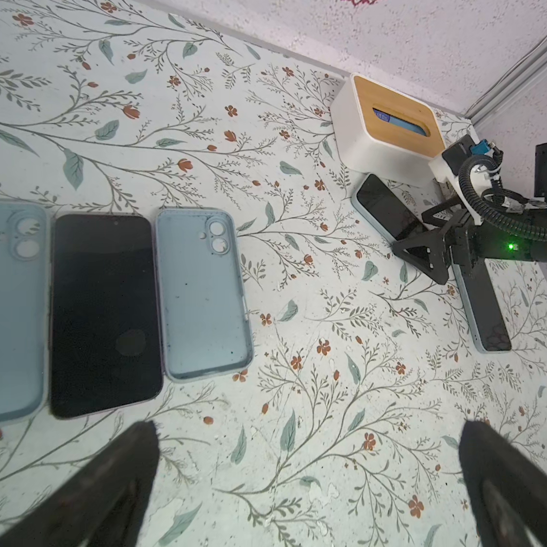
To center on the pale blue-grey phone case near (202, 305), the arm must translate left.
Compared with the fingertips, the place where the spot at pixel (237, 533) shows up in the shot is lower.
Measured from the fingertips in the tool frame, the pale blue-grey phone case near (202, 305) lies 101 mm to the left, 84 mm down and 181 mm forward.
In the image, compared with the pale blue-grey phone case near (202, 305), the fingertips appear lower.
